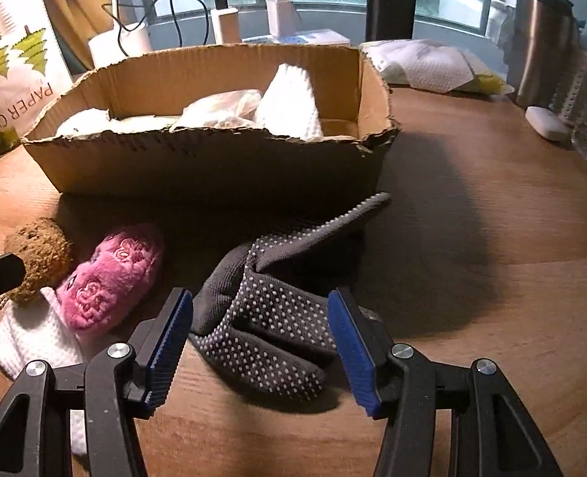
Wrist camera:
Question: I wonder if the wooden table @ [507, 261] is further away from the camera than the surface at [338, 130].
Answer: No.

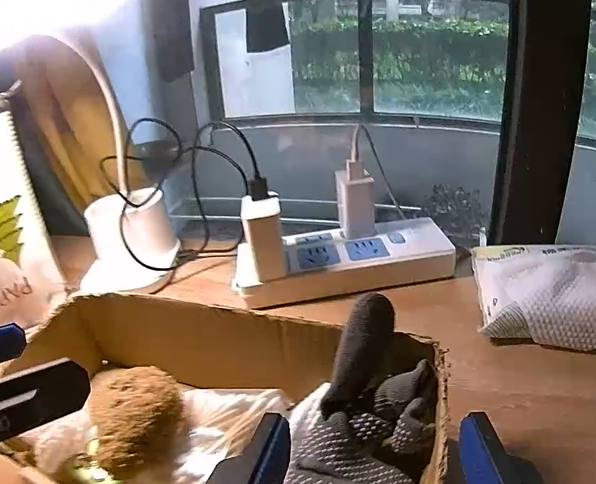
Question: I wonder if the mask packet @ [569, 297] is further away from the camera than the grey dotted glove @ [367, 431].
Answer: Yes.

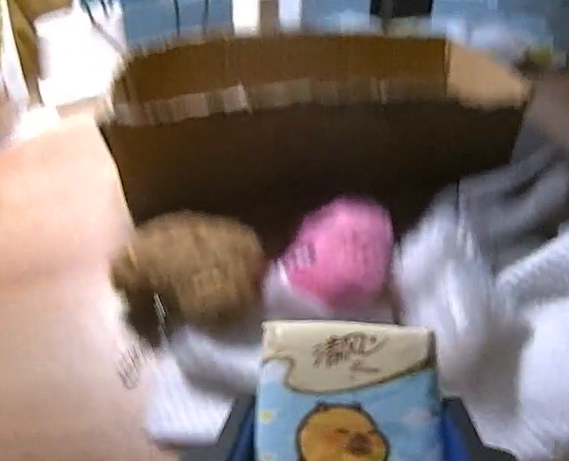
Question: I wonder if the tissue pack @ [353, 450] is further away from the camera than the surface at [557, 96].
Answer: No.

